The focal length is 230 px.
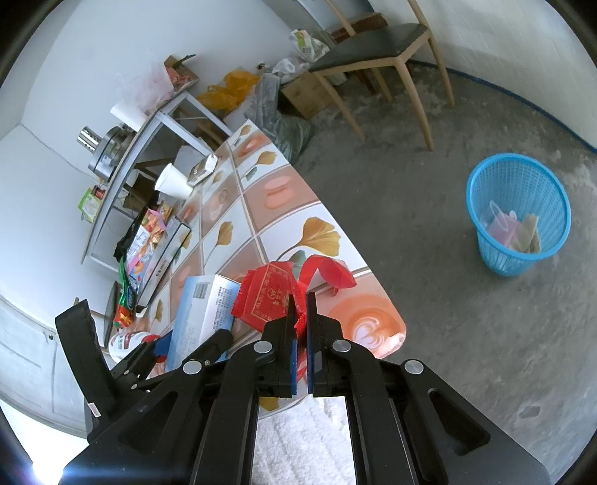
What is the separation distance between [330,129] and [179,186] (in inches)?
36.12

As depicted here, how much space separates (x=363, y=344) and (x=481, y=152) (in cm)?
80.5

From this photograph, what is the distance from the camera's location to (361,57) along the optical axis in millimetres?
495

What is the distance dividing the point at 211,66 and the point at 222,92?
42.9 centimetres

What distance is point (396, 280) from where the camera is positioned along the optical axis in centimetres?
59.2

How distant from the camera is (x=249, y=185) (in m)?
0.298

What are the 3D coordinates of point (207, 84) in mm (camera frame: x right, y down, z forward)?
(-847, -1401, 1518)

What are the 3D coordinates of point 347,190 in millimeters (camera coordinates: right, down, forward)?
(165, -207, 840)

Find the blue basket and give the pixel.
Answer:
(560, 230)

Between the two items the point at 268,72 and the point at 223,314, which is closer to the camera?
the point at 223,314

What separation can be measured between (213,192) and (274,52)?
75.60 inches

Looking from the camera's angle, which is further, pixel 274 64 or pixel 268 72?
pixel 274 64

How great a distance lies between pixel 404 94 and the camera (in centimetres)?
90.1

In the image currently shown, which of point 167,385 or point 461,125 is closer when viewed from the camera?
point 167,385

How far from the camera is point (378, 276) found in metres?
0.626

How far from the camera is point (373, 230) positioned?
703mm

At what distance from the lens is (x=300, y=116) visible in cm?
130.0

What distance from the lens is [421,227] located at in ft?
2.005

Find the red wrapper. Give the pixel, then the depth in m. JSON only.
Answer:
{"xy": [262, 294], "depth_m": 0.123}
